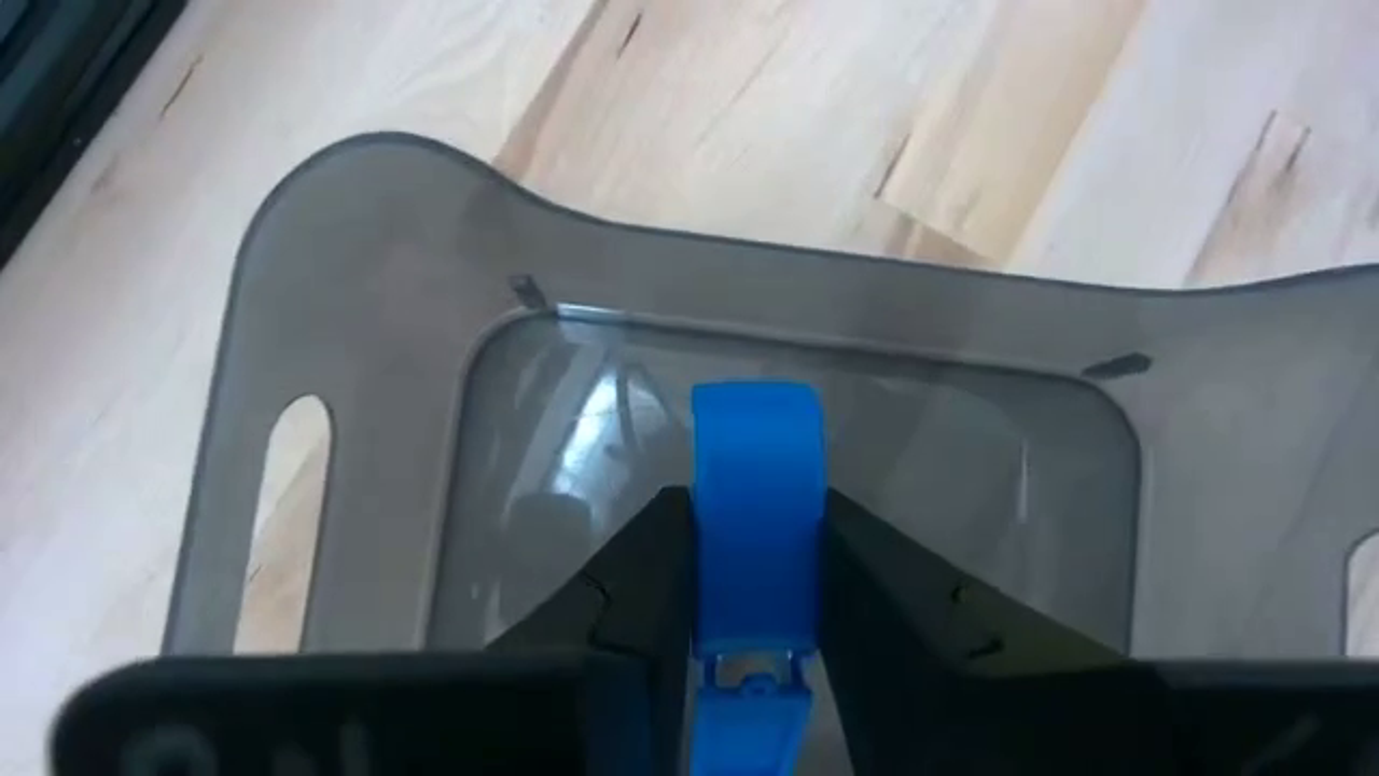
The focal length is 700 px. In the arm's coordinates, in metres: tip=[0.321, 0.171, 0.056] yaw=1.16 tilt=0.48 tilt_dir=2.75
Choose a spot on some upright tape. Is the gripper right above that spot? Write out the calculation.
Upright tape: pixel (757, 518)
Going straight down, the gripper lands at: (758, 516)
Offset right in the picture ≈ -0.001 m
Offset up in the picture ≈ 0.001 m
Picture right, in the arm's axes = (cos(yaw), sin(yaw)) = (cos(1.16), sin(1.16)) = (0.399, 0.917)
Picture up, in the arm's axes = (-sin(yaw), cos(yaw)) = (-0.917, 0.399)
Move = offset right × picture right + offset up × picture up = -0.001 × (0.399, 0.917) + 0.001 × (-0.917, 0.399) = (-0.001, -0.001) m
Target = tip + move = (0.321, 0.171) + (-0.001, -0.001) = (0.320, 0.170) m
Length of the move = √((-0.001)² + (-0.001)²) = 0.001 m
Lined up (within 0.02 m)? 0.001 < 0.02, so yes
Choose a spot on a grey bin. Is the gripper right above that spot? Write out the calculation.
Grey bin: pixel (356, 324)
Going straight down, the gripper lands at: (758, 516)
Offset right in the picture ≈ -0.066 m
Offset up in the picture ≈ 0.031 m
Picture right, in the arm's axes = (cos(yaw), sin(yaw)) = (cos(1.16), sin(1.16)) = (0.399, 0.917)
Picture up, in the arm's axes = (-sin(yaw), cos(yaw)) = (-0.917, 0.399)
Move = offset right × picture right + offset up × picture up = -0.066 × (0.399, 0.917) + 0.031 × (-0.917, 0.399) = (-0.055, -0.048) m
Target = tip + move = (0.321, 0.171) + (-0.055, -0.048) = (0.266, 0.123) m
Length of the move = √((-0.055)² + (-0.048)²) = 0.073 m
Lined up (within 0.02 m)? 0.073 ≥ 0.02, so no
